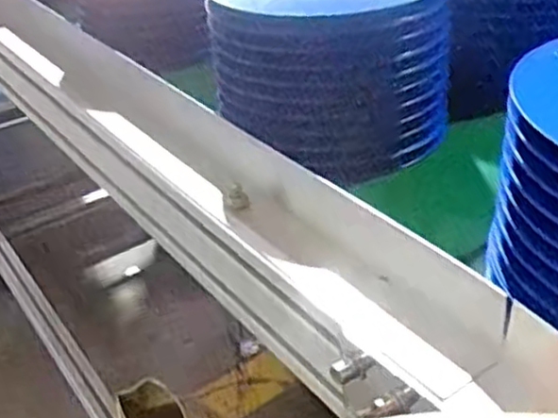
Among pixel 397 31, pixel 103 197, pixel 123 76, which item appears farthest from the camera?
pixel 103 197

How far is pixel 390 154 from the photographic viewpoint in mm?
523

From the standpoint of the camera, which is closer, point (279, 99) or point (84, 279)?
point (279, 99)

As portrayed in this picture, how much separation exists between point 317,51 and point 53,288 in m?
2.013

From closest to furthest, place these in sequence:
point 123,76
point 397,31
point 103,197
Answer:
point 397,31 < point 123,76 < point 103,197

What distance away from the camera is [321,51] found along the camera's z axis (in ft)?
1.578

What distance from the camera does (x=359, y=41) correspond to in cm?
47.6

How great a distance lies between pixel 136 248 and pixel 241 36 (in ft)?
5.945

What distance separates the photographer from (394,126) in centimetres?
51.1

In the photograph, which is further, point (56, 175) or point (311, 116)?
point (56, 175)

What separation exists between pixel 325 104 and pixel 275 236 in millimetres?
96

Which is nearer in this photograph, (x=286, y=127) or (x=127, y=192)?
(x=286, y=127)

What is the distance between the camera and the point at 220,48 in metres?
0.531

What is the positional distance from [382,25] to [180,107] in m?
0.175

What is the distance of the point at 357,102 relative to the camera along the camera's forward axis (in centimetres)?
49.8

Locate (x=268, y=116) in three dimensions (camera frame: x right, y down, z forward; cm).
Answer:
(-0.7, -6.5, 52.7)

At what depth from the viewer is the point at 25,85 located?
80.3cm

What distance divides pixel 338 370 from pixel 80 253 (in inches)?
79.44

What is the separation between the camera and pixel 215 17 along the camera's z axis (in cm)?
52.8

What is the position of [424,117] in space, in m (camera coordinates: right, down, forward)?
(0.102, -0.064, 0.518)

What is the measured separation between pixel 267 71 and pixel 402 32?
95 mm

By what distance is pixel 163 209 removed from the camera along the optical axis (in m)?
0.582

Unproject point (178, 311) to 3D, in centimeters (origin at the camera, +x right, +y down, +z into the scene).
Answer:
(-29.7, 30.6, 227.8)
